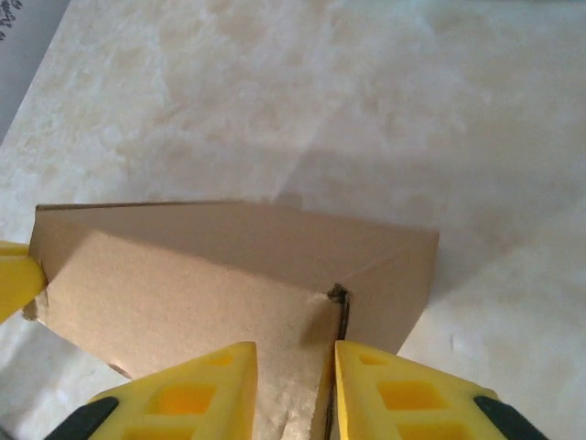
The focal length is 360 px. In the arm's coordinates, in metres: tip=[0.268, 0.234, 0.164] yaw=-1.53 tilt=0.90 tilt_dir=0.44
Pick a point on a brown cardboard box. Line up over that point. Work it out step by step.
Brown cardboard box: at (157, 286)
Going straight down, the gripper lands at: (299, 360)
Gap right in the picture: about -0.053 m
Gap up in the picture: about 0.024 m
Picture right, in the arm's axes = (cos(yaw), sin(yaw)) = (cos(-1.53), sin(-1.53)) = (0.041, -0.999)
Picture up, in the arm's axes = (-sin(yaw), cos(yaw)) = (0.999, 0.041)
Move = gap right * picture right + gap up * picture up = -0.053 * (0.041, -0.999) + 0.024 * (0.999, 0.041) = (0.022, 0.054) m
New position = tip + move = (0.268, 0.234) + (0.022, 0.054) = (0.290, 0.288) m
Distance to move = sqrt(0.022^2 + 0.054^2) = 0.058 m
Lined up before moving (within 0.02 m)? 0.058 >= 0.02, so no
